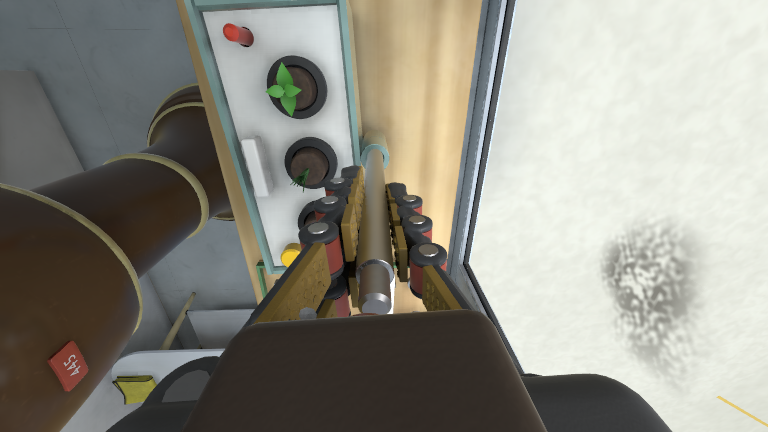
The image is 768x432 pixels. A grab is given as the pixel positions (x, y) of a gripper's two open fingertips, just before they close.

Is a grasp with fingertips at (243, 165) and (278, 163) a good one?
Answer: Yes

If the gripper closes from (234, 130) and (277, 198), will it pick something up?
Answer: Yes

